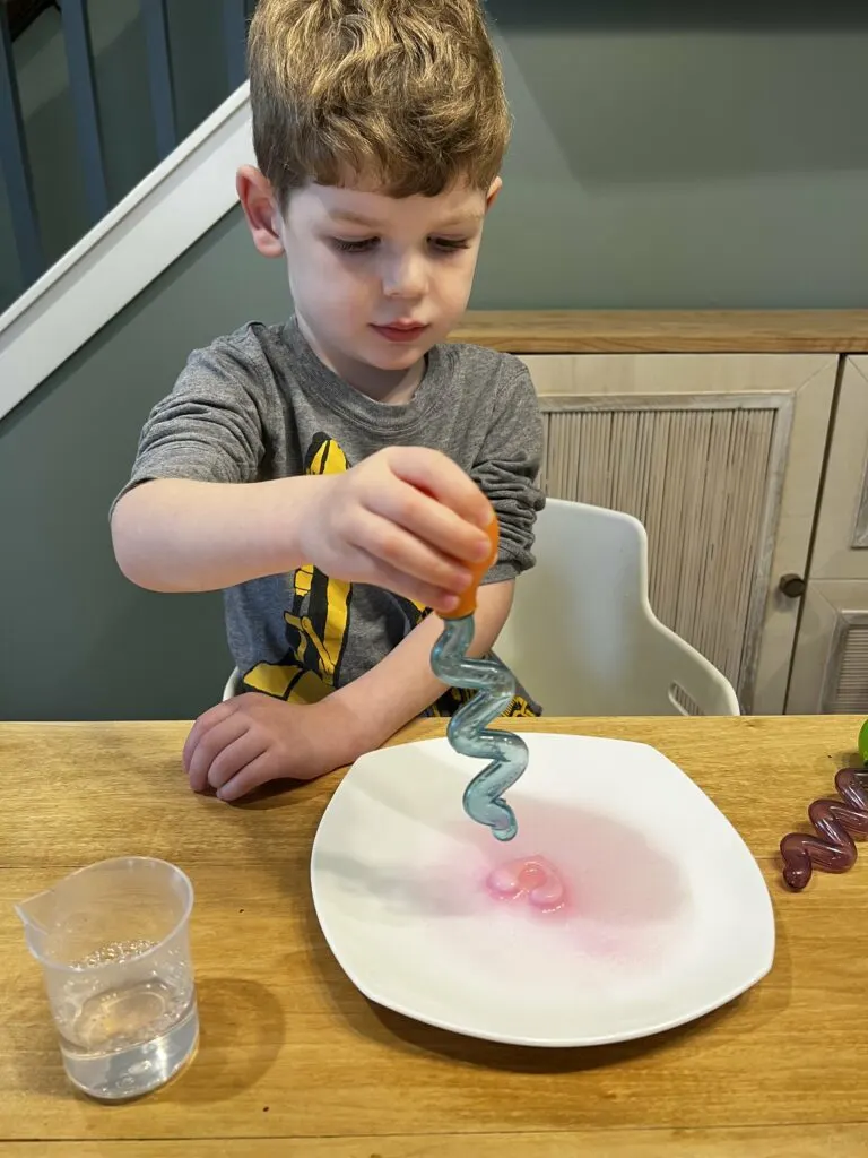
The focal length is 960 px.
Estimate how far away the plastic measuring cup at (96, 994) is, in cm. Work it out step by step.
Edge pixels: (107, 859), (107, 1101)
True size ≈ 13.0 cm
Size in pixels = 1101 − 859 = 242 px
Distance = focal length × true size / size in pixels = 960 × 13.0 / 242 = 51.6 cm
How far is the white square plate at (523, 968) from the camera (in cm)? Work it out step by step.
Edge pixels: (310, 890), (767, 890)
True size ≈ 28.3 cm
Size in pixels = 767 − 310 = 457 px
Distance = focal length × true size / size in pixels = 960 × 28.3 / 457 = 59.4 cm
